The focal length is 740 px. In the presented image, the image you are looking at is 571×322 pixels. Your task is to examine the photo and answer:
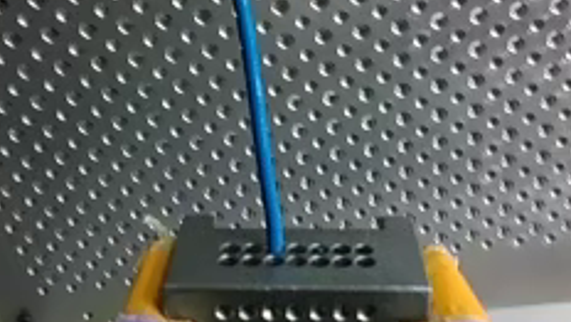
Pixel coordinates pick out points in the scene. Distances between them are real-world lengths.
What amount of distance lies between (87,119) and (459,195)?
0.746 feet

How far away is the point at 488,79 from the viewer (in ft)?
1.332

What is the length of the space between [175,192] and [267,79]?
101mm

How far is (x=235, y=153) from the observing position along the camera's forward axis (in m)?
0.436

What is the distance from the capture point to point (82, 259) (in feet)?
1.608

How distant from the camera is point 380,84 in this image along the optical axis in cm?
40.7

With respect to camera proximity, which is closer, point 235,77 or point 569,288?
point 235,77

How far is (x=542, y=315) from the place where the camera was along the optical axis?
1.917 feet

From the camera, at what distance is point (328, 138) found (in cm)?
43.0

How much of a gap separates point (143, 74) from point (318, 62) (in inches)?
3.73

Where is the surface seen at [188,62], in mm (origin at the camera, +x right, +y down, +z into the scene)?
(-52, -53, 396)

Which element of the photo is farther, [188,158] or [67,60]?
[188,158]

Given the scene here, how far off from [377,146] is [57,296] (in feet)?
0.809

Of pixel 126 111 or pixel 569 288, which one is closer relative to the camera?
pixel 126 111

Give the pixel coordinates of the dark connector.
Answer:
(294, 278)

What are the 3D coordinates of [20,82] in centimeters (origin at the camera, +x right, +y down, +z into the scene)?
(-14.3, -4.3, 40.3)

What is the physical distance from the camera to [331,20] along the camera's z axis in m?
0.382

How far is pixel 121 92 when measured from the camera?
40.7 centimetres
